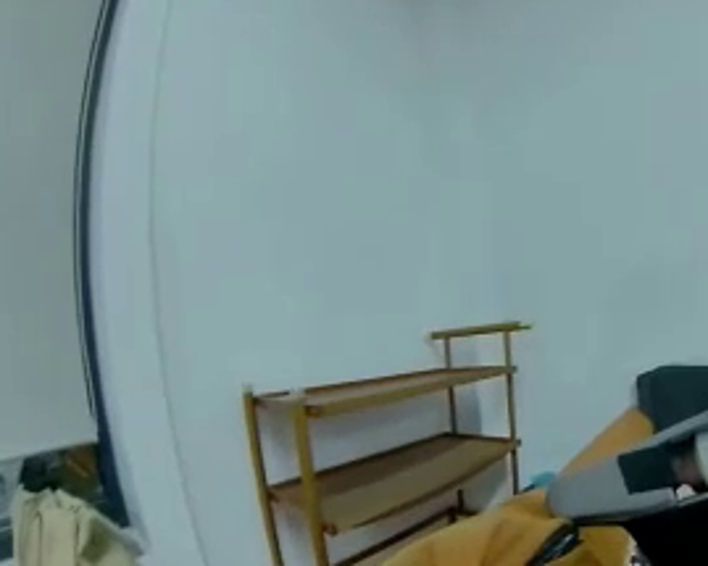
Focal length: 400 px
Operator: What depth would a depth sensor at the camera report for the spot at pixel <567, 254>? (in inches)
Robot: 43.3 inches
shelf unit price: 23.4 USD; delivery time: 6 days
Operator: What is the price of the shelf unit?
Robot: The shelf unit costs 23.4 USD.
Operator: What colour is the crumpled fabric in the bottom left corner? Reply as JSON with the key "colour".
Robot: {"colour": "beige"}
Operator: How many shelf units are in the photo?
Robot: There is one shelf unit in the photo.
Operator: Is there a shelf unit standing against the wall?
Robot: Yes, there is.
